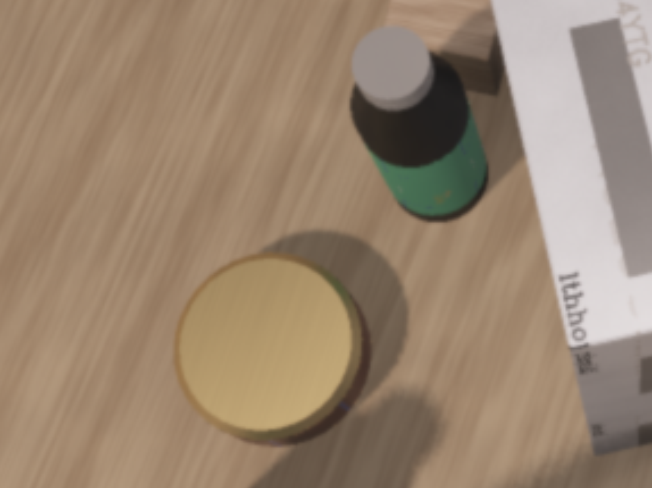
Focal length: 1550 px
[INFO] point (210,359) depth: 70.6 centimetres
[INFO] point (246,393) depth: 69.9 centimetres
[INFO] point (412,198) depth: 70.0 centimetres
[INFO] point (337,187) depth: 75.1 centimetres
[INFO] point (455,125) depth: 63.3 centimetres
